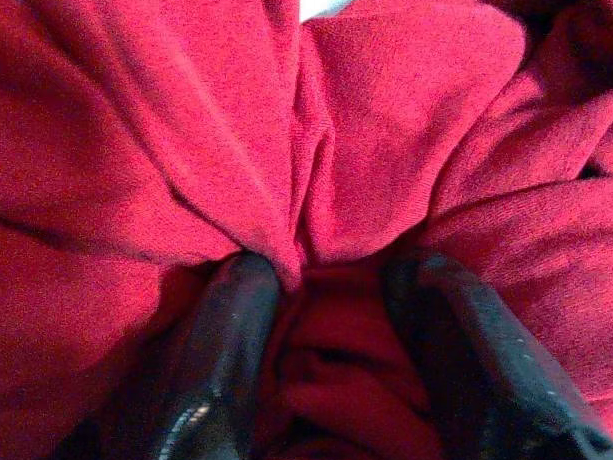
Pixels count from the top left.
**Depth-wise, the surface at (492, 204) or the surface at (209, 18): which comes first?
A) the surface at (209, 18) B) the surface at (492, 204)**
A

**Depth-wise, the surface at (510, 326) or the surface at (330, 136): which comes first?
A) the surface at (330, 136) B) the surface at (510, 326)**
B

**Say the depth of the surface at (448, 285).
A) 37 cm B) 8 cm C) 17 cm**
B

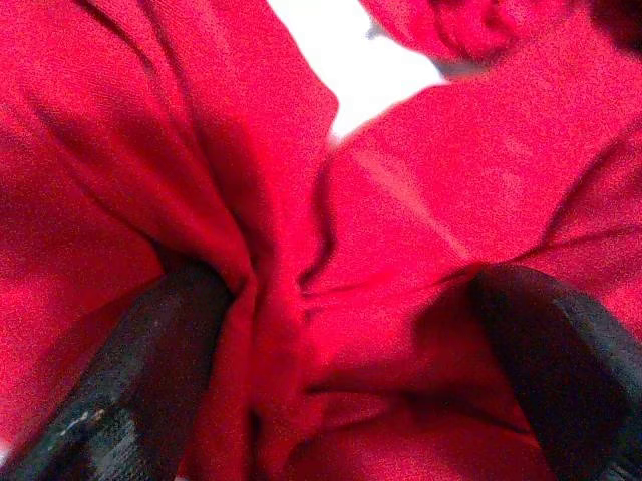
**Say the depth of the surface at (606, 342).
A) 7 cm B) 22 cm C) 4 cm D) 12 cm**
A

